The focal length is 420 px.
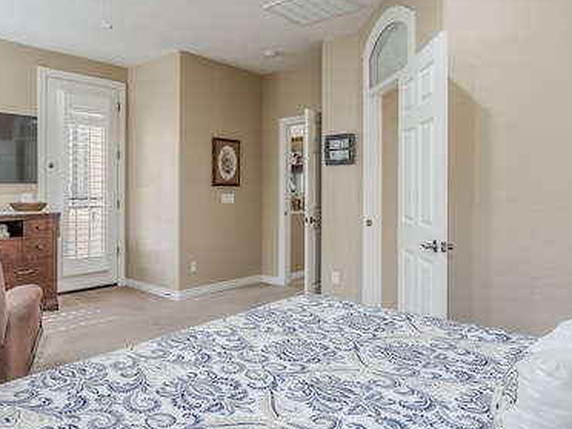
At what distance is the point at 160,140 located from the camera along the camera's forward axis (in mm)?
4616

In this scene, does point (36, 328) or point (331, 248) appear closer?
point (36, 328)

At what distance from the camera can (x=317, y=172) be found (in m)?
4.69

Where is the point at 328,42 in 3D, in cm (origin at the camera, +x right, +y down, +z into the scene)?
(40, -174, 424)

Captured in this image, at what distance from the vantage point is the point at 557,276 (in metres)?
2.35

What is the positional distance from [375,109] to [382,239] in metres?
1.14

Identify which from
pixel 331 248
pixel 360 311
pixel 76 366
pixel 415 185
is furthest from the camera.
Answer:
pixel 331 248

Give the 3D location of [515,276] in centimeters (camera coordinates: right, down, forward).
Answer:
(116, 31, 245)

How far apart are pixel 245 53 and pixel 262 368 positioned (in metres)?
3.99

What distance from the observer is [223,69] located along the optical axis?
4957 millimetres

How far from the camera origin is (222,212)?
509 centimetres

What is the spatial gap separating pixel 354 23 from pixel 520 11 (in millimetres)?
1757

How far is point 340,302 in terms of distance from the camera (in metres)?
2.18

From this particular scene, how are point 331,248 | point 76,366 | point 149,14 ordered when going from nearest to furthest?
point 76,366 → point 149,14 → point 331,248

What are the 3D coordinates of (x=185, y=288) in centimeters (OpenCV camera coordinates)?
(-116, 82, 462)

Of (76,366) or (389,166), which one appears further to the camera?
(389,166)

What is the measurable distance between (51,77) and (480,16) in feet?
13.2

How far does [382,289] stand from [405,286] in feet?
3.48

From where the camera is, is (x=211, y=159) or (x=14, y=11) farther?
(x=211, y=159)

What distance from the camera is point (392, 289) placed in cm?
391

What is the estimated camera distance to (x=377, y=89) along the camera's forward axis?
3648 millimetres

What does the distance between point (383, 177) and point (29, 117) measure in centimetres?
360

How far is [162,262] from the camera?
467 cm
